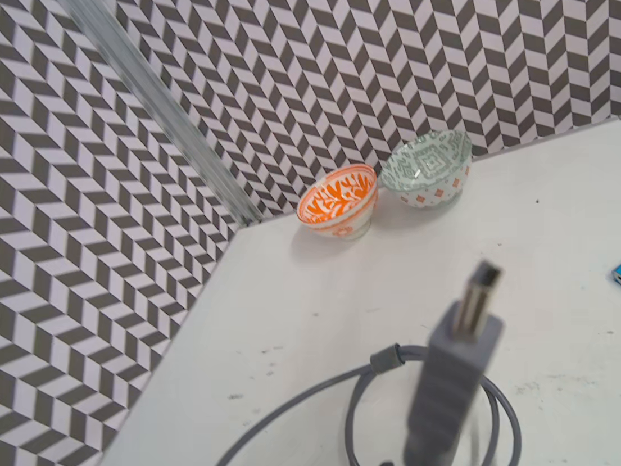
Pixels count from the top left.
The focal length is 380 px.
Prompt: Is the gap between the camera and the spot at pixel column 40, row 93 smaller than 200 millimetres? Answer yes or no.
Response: No

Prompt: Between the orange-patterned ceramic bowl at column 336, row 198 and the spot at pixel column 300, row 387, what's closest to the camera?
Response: spot at pixel column 300, row 387

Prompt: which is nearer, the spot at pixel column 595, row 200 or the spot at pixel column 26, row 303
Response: spot at pixel column 595, row 200

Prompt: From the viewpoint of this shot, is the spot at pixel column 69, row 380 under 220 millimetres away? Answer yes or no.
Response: No

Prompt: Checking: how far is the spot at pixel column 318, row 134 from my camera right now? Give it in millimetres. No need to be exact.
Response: 608

